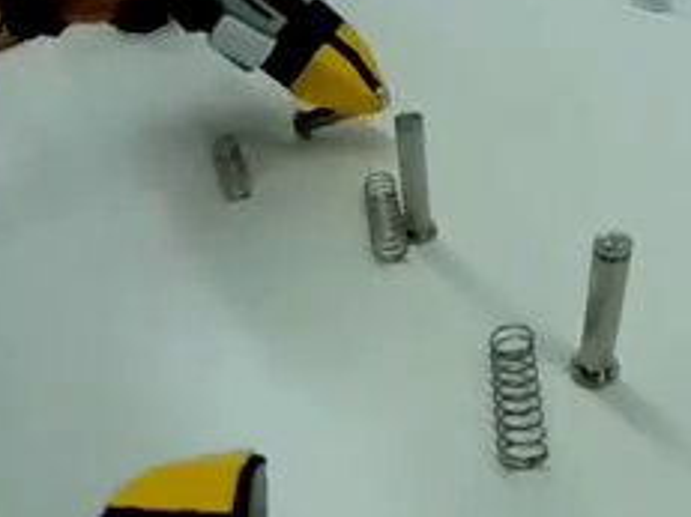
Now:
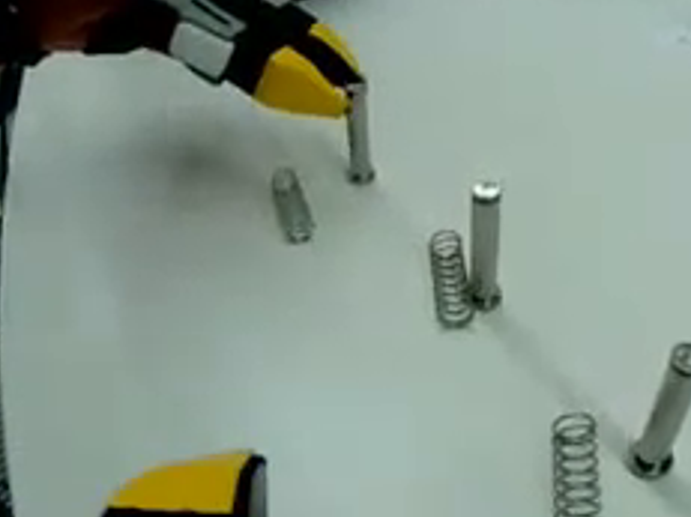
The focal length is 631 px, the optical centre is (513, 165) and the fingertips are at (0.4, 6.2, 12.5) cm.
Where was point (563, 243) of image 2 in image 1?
[498, 178]
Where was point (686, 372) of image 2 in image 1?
[612, 258]
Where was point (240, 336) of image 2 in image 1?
[185, 289]
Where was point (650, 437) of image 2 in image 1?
[591, 344]
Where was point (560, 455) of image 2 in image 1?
[498, 368]
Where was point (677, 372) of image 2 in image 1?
[604, 260]
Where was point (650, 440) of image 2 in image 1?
[591, 347]
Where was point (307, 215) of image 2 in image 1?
[246, 174]
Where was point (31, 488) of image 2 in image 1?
out of view
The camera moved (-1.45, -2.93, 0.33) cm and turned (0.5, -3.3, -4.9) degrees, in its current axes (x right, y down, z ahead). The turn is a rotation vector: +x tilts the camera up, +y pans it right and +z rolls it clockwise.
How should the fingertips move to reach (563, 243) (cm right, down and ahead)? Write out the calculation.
Match in image 1: (498, 178)
Lens distortion: small
Without the rotation = (498, 178) rotated by (-0.5, 3.3, 4.9) degrees = (533, 184)
Parallax in y = 184 - 243 = -59 px
Pixels from centre = 184 - 165 = 19 px
Depth = (focal length * move down - pixels from centre * move ahead) / parallax = (631 * (-2.93) - 19 * 0.33) / (-59) = (-1848.83 - 6.27) / (-59) = -1855.1 / (-59) = 31.4 cm
Right of the camera = (x - centre x) * depth / focal length = (563 - 513) * 31.4 / 631 = 2.5 cm
Down from the camera = (y - centre y) * depth / focal length = (243 - 165) * 31.4 / 631 = 3.9 cm
Offset = (right, down, depth) - fingertips = (2.5, 3.9, 31.4) - (0.4, 6.2, 12.5) = (2.1, -2.3, 18.9) cm
Between the fingers? no
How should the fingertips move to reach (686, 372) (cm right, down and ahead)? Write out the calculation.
Match in image 1: (612, 258)
Lens distortion: too large to triangulate
Depth ≈ 17.4 cm
Right of the camera ≈ 5.1 cm
Down from the camera ≈ 6.1 cm
Offset = (right, down, depth) - fingertips = (5.1, 6.1, 17.4) - (0.4, 6.2, 12.5) = (4.7, -0.1, 4.9) cm
Between the fingers? no
